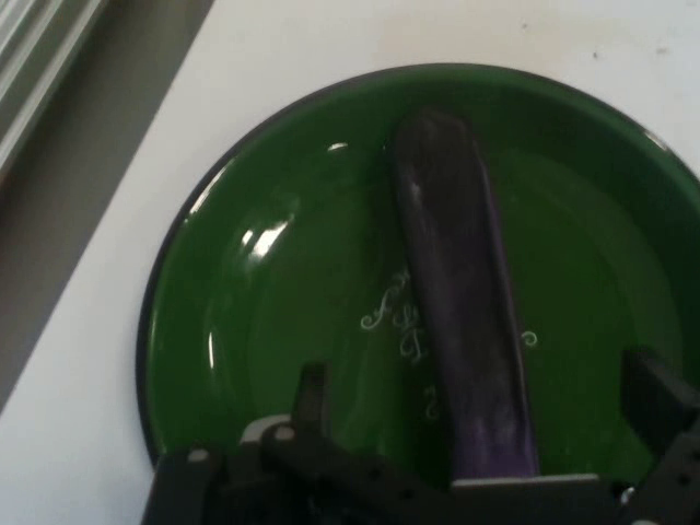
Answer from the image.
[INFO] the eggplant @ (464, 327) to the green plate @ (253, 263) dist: 9.4 centimeters
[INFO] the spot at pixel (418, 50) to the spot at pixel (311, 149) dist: 8.2 centimeters
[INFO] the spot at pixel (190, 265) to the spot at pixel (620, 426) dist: 17.2 centimeters
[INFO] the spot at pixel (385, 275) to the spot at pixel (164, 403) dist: 10.0 centimeters
